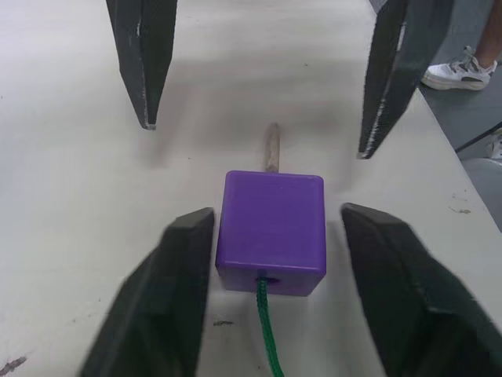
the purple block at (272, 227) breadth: 29 millimeters.
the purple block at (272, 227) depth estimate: 84 millimeters.
